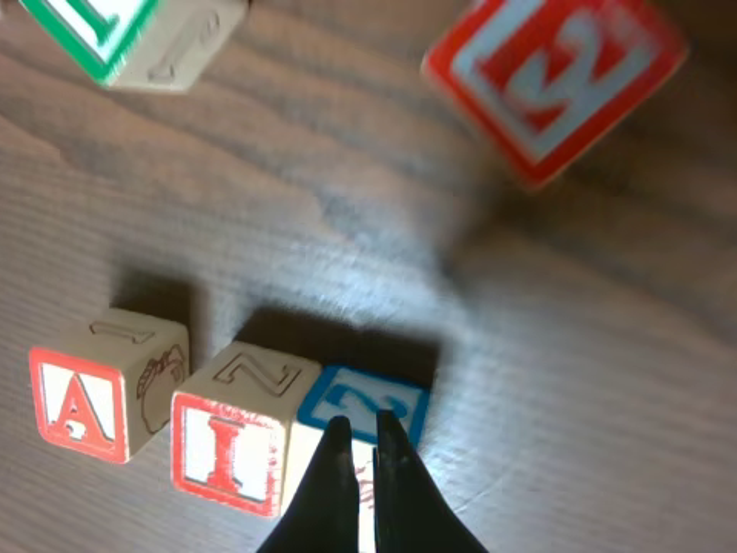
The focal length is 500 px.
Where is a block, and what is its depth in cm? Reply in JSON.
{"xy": [111, 370], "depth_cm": 12.4}
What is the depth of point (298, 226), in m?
0.132
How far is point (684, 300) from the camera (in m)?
0.112
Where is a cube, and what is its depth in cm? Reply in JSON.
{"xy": [352, 394], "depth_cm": 12.7}
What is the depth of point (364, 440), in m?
0.113
